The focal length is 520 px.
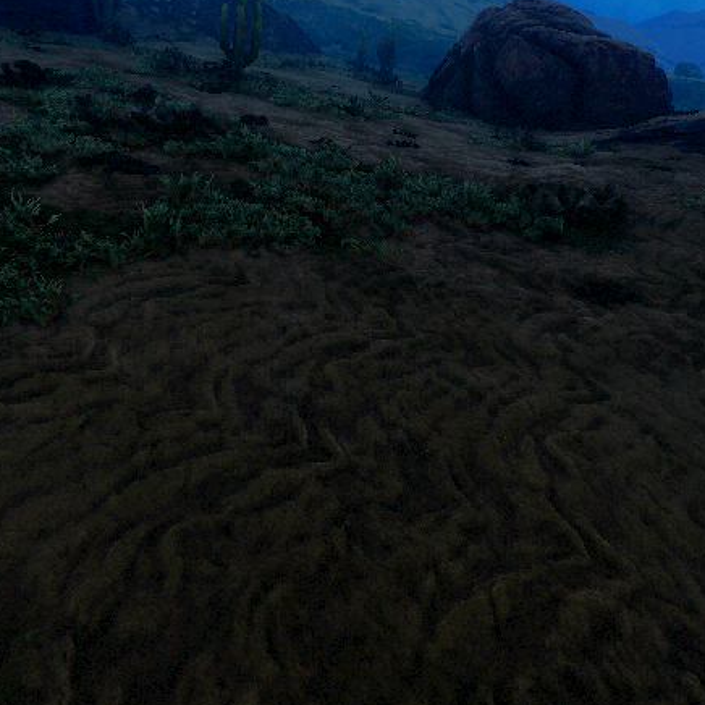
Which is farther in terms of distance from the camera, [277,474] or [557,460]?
[557,460]

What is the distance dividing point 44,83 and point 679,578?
12323 millimetres

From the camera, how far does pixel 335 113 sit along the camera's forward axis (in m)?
12.8

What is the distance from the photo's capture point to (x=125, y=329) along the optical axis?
3443mm

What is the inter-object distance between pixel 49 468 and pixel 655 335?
440 centimetres

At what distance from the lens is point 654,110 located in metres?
15.2

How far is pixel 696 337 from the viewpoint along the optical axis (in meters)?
4.31

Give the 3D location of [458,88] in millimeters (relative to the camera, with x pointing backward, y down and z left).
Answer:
(-19451, -10724, -4299)

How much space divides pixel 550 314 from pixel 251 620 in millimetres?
3363

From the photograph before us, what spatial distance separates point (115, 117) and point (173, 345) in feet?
19.1

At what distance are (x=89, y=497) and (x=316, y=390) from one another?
4.04ft

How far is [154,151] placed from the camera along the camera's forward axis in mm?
7360

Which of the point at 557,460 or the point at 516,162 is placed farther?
the point at 516,162

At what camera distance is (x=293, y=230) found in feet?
16.9

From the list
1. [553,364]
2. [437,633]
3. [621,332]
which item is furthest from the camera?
[621,332]

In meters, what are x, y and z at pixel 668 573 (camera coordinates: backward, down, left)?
(-2.30, 0.97, -1.41)

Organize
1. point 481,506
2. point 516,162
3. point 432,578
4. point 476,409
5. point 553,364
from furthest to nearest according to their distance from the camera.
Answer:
point 516,162 > point 553,364 > point 476,409 > point 481,506 > point 432,578

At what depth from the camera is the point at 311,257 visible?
4.80 meters

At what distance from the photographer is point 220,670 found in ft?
6.08

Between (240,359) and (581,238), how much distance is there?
5052 mm

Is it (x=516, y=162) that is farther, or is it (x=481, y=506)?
(x=516, y=162)

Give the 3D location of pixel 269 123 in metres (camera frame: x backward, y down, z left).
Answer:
(-10.40, -4.76, 1.70)

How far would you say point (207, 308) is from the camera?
3.78 metres
